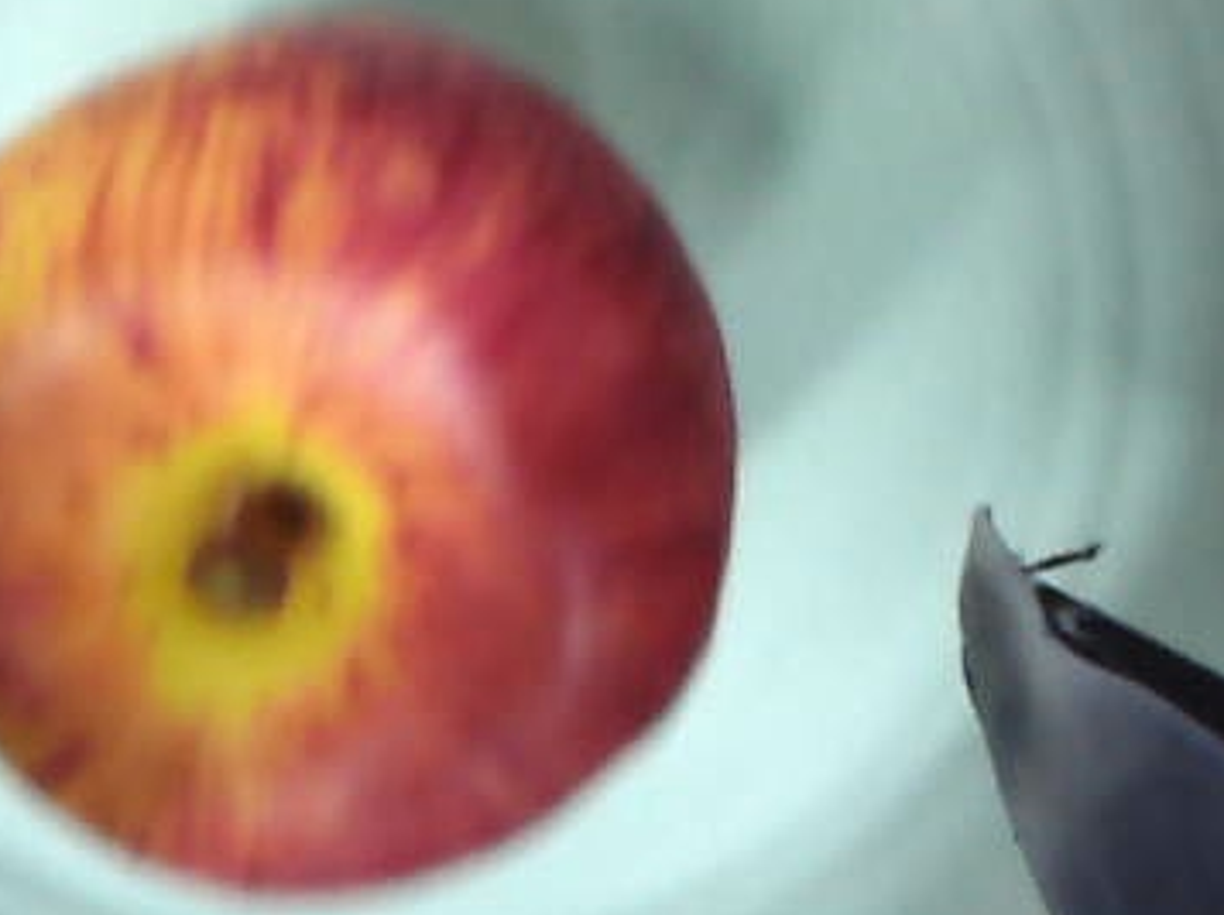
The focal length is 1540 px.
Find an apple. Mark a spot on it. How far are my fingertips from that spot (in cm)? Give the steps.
Where the fingertips would meet: at (441, 594), depth: about 13.4 cm
Apple: at (296, 412), depth: about 10.0 cm
Forward = object depth - fingertip depth = 10.0 - 13.4 = -3.4 cm
Right of the fingertips: about -0.9 cm
Down from the fingertips: about -1.8 cm
Distance = sqrt(forward^2 + right^2 + down^2) = sqrt((-3.4)^2 + (-0.9)^2 + (-1.8)^2) = 4.0 cm
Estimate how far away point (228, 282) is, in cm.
9.9
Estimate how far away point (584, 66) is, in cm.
16.7
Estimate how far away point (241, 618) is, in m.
0.11
